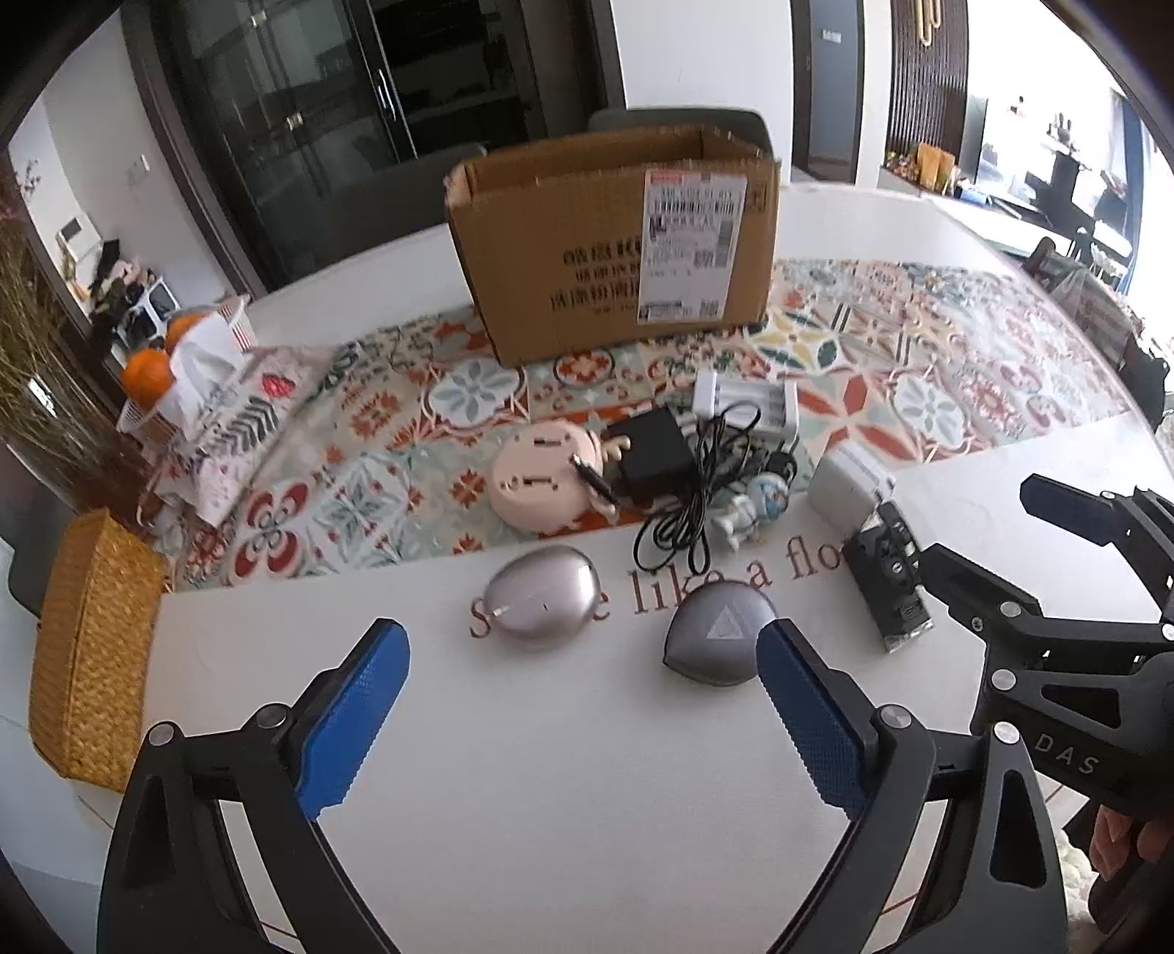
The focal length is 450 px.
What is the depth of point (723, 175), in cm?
24.1
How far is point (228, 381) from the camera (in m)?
0.329
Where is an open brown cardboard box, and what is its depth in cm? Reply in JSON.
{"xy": [618, 241], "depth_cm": 28.0}
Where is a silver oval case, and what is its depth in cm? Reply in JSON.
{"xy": [543, 596], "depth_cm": 22.4}
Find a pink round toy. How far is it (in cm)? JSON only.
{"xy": [539, 475], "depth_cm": 25.7}
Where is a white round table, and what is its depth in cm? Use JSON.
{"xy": [549, 792], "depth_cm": 19.4}
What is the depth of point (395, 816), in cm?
19.1
